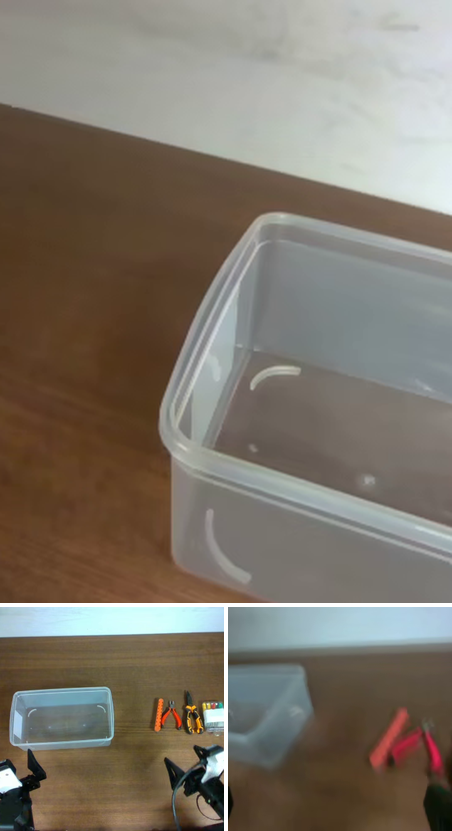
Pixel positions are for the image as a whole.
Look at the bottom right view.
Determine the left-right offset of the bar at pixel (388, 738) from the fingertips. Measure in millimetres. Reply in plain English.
The left/right gap between the gripper fingers and the bar at pixel (388, 738) measures 100 millimetres right.

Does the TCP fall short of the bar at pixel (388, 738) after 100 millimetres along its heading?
Yes.

